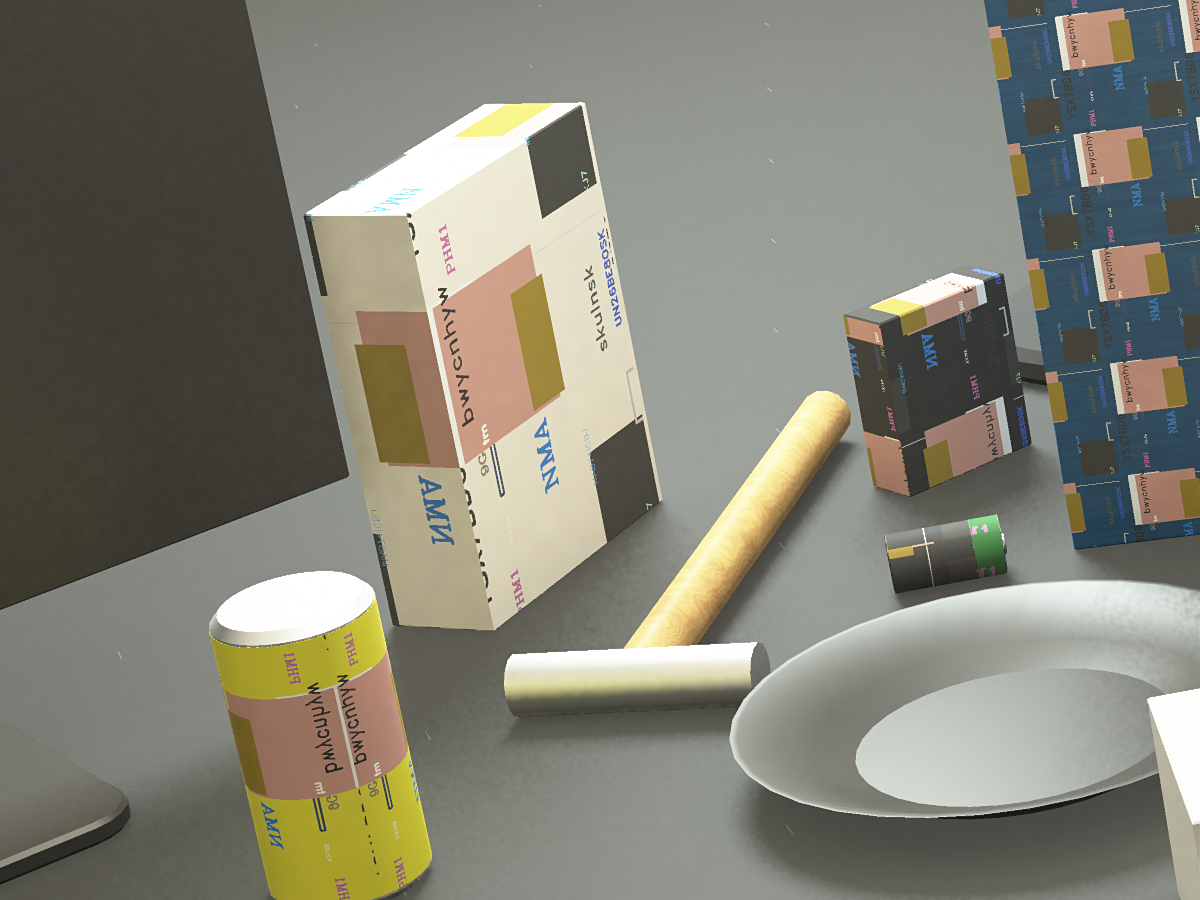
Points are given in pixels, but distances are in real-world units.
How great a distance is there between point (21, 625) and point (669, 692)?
0.398 metres

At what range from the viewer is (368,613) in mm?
1804

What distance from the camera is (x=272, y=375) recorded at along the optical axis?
2028 mm

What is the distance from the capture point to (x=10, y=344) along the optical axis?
1960 mm

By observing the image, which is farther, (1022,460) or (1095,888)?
(1022,460)

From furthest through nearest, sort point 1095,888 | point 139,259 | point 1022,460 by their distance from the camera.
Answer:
point 1022,460 > point 139,259 > point 1095,888

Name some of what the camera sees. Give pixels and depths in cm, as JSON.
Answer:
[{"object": "box", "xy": [485, 363], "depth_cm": 206.8}, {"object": "battery", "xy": [946, 554], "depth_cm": 201.7}]

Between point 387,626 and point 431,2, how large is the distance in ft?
3.815

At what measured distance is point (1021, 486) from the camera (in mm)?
2126

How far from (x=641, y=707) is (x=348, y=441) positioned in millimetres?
450

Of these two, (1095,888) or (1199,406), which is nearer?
(1095,888)

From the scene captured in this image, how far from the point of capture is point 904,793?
1.825 metres

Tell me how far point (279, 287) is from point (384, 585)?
16.0 centimetres

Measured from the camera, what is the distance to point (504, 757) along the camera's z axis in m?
1.944

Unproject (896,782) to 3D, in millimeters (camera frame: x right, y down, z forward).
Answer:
(117, 131, 1836)

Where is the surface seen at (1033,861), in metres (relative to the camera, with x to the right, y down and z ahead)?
(0.163, 0.155, 1.756)

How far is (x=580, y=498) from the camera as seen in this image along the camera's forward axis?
213.6cm

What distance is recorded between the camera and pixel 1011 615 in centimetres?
194.2
